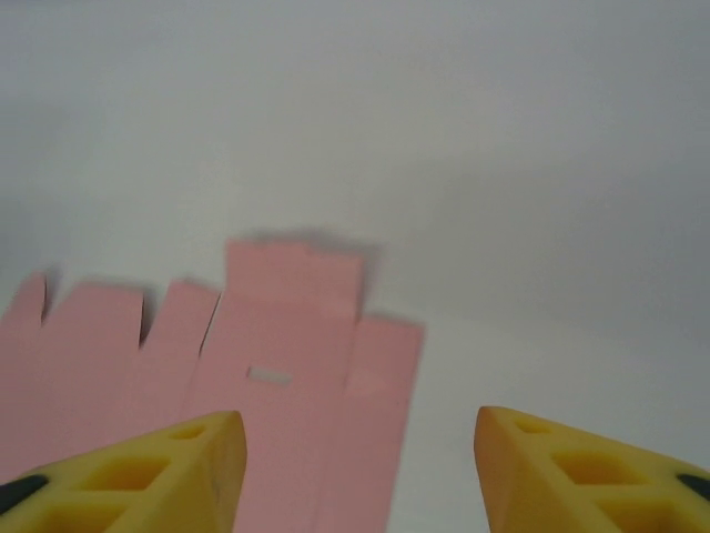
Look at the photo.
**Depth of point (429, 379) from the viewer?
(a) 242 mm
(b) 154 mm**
a

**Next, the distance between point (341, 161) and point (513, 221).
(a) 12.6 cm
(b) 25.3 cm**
a

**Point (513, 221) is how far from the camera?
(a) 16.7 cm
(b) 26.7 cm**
b

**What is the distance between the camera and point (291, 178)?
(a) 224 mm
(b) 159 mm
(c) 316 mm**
c

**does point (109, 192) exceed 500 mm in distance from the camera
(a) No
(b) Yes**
a

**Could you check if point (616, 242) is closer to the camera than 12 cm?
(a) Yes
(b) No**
b

